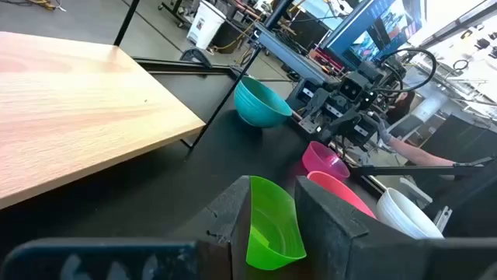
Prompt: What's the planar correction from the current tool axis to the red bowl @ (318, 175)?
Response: Right by 102 mm and down by 138 mm.

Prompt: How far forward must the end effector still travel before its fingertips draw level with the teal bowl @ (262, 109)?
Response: 431 mm.

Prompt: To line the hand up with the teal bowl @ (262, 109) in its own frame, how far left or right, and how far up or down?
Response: Right by 14 mm and down by 61 mm.

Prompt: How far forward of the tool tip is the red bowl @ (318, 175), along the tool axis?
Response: 277 mm.

